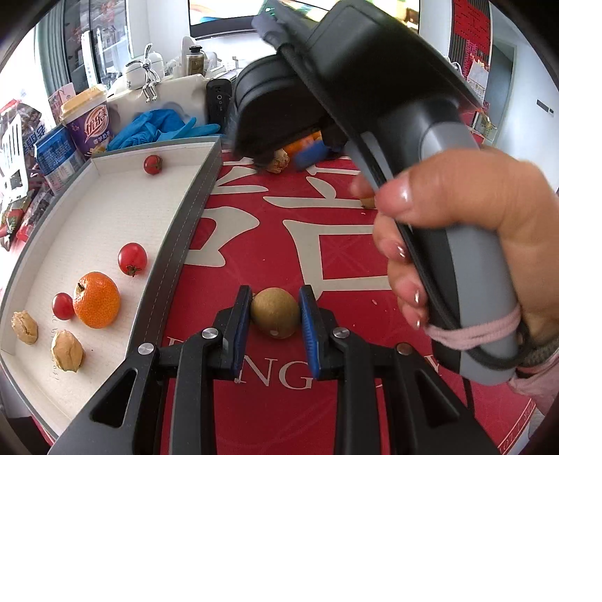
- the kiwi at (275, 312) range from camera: 103 mm
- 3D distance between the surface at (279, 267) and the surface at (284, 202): 65 mm
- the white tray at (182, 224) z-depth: 135 mm
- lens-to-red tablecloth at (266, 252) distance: 150 mm
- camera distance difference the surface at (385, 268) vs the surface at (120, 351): 44 mm
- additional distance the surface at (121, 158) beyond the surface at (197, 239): 51 mm
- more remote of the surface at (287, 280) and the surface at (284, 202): The surface at (284, 202)
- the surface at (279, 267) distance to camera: 142 mm
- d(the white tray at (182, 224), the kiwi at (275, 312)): 84 mm
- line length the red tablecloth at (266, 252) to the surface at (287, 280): 26 mm
